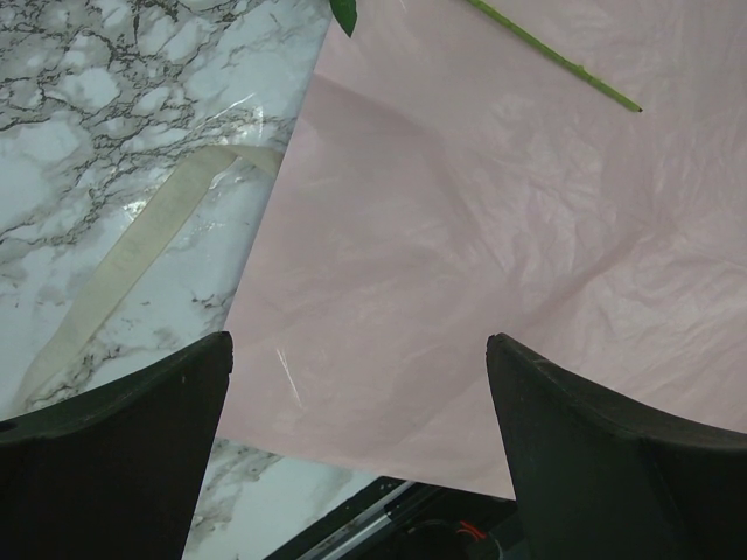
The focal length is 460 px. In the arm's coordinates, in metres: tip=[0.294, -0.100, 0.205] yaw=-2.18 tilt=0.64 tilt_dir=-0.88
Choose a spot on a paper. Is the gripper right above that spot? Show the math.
Paper: pixel (465, 195)
Where the gripper would land: (318, 246)
Offset right in the picture ≈ 0.111 m
Offset up in the picture ≈ 0.033 m
Picture right, in the arm's axes = (cos(yaw), sin(yaw)) = (cos(-2.18), sin(-2.18)) = (-0.572, -0.820)
Picture up, in the arm's axes = (-sin(yaw), cos(yaw)) = (0.820, -0.572)
Move = offset right · picture right + offset up · picture up = 0.111 · (-0.572, -0.820) + 0.033 · (0.820, -0.572) = (-0.036, -0.110) m
New position = tip + move = (0.294, -0.100) + (-0.036, -0.110) = (0.258, -0.210) m
Length of the move = √((-0.036)² + (-0.110)²) = 0.116 m
Lined up (within 0.02 m)? 0.116 ≥ 0.02, so no
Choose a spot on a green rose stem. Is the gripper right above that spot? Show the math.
Green rose stem: pixel (525, 35)
Where the gripper would land: (318, 246)
Offset right in the picture ≈ 0.147 m
Offset up in the picture ≈ 0.142 m
Picture right, in the arm's axes = (cos(yaw), sin(yaw)) = (cos(-2.18), sin(-2.18)) = (-0.572, -0.820)
Picture up, in the arm's axes = (-sin(yaw), cos(yaw)) = (0.820, -0.572)
Move = offset right · picture right + offset up · picture up = 0.147 · (-0.572, -0.820) + 0.142 · (0.820, -0.572) = (0.032, -0.202) m
New position = tip + move = (0.294, -0.100) + (0.032, -0.202) = (0.326, -0.302) m
Length of the move = √(0.032² + (-0.202)²) = 0.205 m
Lined up (within 0.02 m)? 0.205 ≥ 0.02, so no
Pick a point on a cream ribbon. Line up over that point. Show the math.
Cream ribbon: pixel (175, 201)
Where the gripper would land: (318, 246)
Offset right in the picture ≈ -0.092 m
Offset up in the picture ≈ 0.034 m
Picture right, in the arm's axes = (cos(yaw), sin(yaw)) = (cos(-2.18), sin(-2.18)) = (-0.572, -0.820)
Picture up, in the arm's axes = (-sin(yaw), cos(yaw)) = (0.820, -0.572)
Move = offset right · picture right + offset up · picture up = -0.092 · (-0.572, -0.820) + 0.034 · (0.820, -0.572) = (0.081, 0.056) m
New position = tip + move = (0.294, -0.100) + (0.081, 0.056) = (0.375, -0.044) m
Length of the move = √(0.081² + 0.056²) = 0.098 m
Lined up before the move (within 0.02 m)? 0.098 ≥ 0.02, so no
